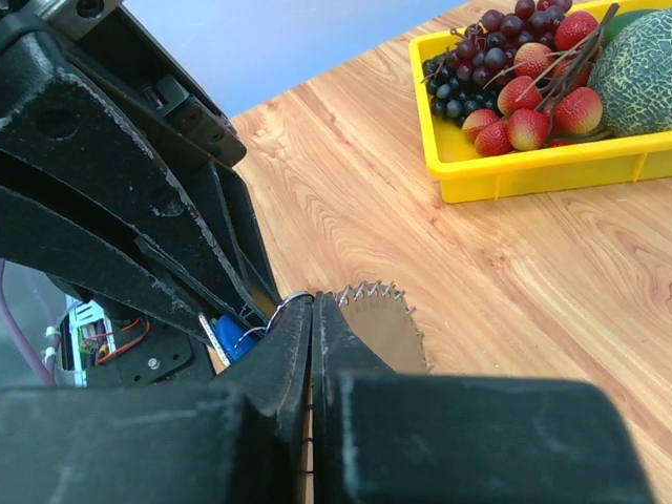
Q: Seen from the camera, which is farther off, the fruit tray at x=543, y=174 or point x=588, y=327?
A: fruit tray at x=543, y=174
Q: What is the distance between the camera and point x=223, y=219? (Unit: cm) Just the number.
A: 14.8
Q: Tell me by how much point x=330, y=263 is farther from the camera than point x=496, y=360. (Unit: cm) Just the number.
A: 9.1
